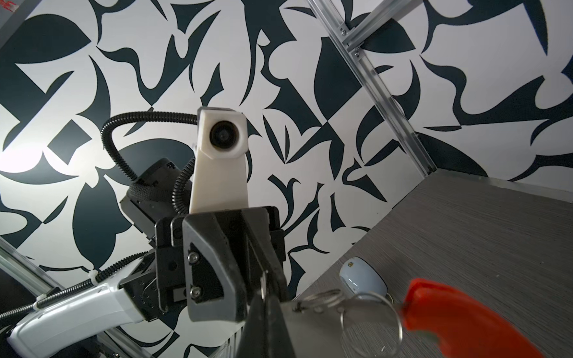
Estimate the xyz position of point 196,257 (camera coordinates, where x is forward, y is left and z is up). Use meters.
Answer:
(0.130, 0.057, -0.046)

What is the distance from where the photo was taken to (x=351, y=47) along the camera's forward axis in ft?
1.853

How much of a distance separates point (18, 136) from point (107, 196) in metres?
0.243

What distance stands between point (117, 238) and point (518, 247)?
2.879ft

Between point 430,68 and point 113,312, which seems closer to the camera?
point 113,312

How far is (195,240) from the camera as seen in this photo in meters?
0.124

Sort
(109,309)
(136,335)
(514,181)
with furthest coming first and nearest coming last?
(136,335), (514,181), (109,309)

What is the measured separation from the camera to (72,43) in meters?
0.478

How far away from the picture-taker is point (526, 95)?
0.375 m

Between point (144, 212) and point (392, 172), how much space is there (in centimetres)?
67.8

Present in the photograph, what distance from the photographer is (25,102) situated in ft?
1.571

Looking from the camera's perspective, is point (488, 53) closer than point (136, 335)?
Yes

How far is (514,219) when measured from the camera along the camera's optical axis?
42.0 centimetres

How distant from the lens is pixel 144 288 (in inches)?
8.95

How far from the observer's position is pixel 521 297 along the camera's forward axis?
1.112 ft

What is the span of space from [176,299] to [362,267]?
36.7 cm

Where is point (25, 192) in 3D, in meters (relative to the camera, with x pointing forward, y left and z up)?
(0.512, 0.689, -0.032)

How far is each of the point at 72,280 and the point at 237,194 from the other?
0.760m

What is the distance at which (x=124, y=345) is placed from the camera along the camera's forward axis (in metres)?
0.625

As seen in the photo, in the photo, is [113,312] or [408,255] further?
[408,255]

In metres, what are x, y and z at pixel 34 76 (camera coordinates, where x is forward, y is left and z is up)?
(0.473, 0.608, 0.234)

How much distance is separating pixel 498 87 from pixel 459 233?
10.00 inches

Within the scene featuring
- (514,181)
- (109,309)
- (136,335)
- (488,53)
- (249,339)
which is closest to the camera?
(249,339)
